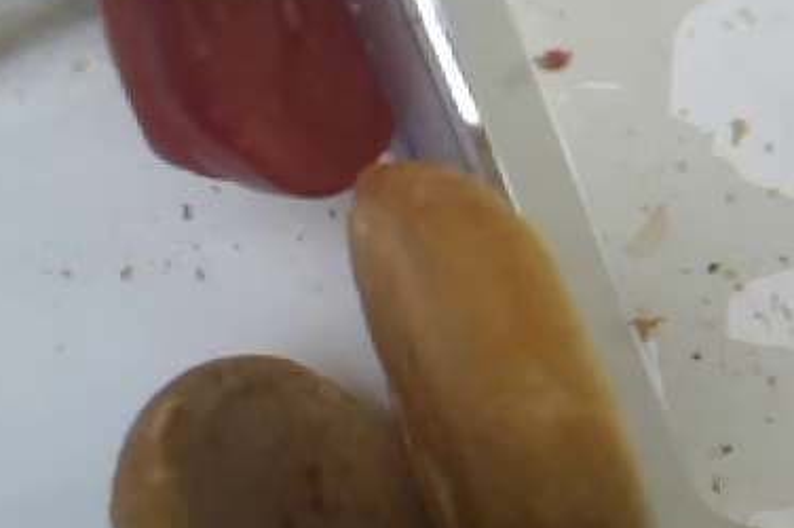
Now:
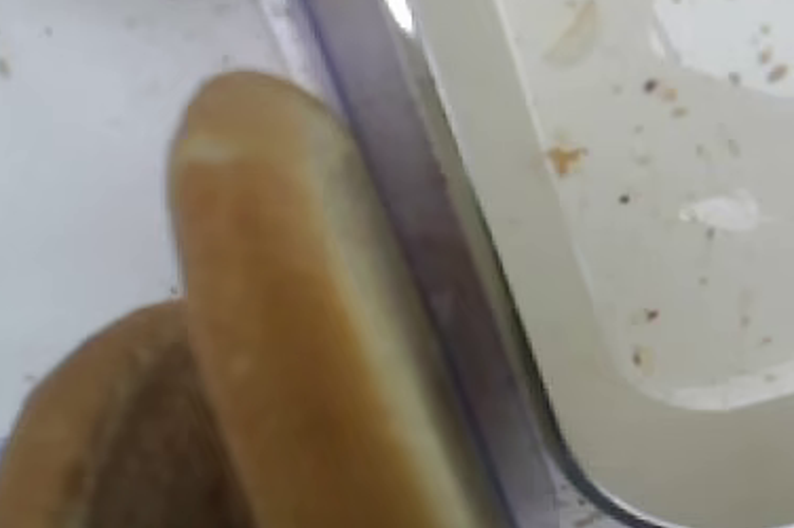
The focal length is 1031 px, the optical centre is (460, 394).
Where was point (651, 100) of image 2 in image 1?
[714, 278]
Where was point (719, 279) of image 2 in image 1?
[782, 419]
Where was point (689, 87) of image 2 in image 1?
[745, 267]
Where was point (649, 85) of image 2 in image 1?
[712, 267]
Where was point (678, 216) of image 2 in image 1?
[743, 368]
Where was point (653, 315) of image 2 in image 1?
[728, 450]
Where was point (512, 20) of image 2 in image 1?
[598, 222]
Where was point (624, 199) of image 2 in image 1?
[696, 356]
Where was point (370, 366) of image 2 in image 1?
moved
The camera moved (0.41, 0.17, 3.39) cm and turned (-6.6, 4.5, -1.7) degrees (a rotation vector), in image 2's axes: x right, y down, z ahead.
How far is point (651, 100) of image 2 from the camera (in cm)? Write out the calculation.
Match in image 1: (714, 278)
Lens distortion: small
Without the rotation = (714, 278) rotated by (6.6, -4.5, 1.7) degrees = (639, 165)
Parallax in y = 165 - 100 = 65 px
Pixels from centre = 165 - 394 = -229 px
Depth = (focal length * move down - pixels from centre * move ahead) / parallax = (1031 * 0.17 - (-229) * 3.39) / 65 = (175.27 - (-776.31)) / 65 = 951.58 / 65 = 14.6 cm
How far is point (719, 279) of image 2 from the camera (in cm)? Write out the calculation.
Match in image 1: (782, 419)
Lens distortion: small
Without the rotation = (782, 419) rotated by (6.6, -4.5, 1.7) degrees = (697, 309)
Parallax in y = 309 - 279 = 30 px
Pixels from centre = 309 - 394 = -85 px
Depth = (focal length * move down - pixels from centre * move ahead) / parallax = (1031 * 0.17 - (-85) * 3.39) / 30 = (175.27 - (-288.15)) / 30 = 463.42 / 30 = 15.4 cm
